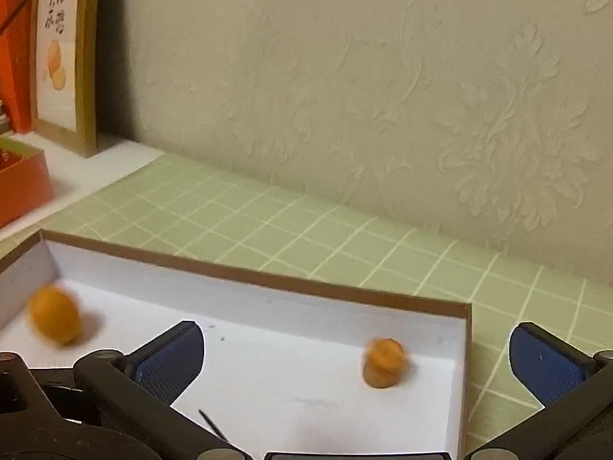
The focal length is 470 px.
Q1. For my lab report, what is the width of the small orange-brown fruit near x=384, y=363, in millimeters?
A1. 26

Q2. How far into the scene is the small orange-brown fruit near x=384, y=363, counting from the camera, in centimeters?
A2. 24

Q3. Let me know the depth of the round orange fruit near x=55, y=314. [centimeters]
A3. 25

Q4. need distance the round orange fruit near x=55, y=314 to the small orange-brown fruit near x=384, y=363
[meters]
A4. 0.21

